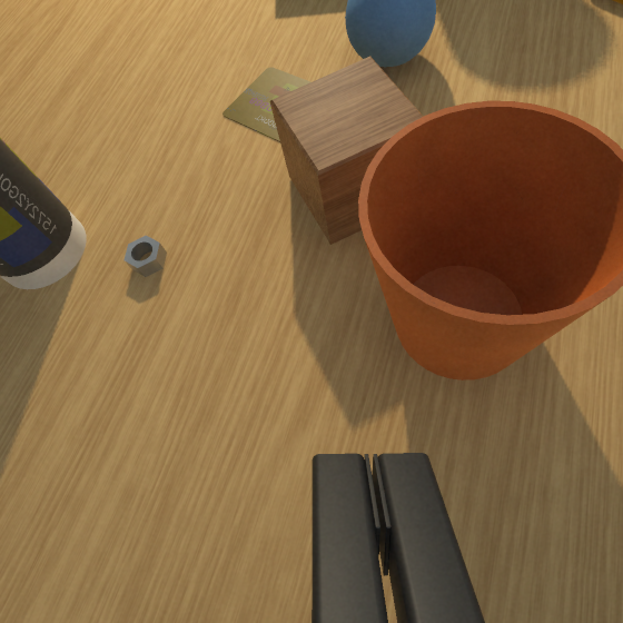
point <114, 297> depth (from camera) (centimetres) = 27.0
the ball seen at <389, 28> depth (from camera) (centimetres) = 28.1
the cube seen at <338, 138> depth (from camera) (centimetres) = 22.1
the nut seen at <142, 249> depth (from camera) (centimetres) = 27.7
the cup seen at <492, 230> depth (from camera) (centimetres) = 21.8
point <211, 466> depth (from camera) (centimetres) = 22.0
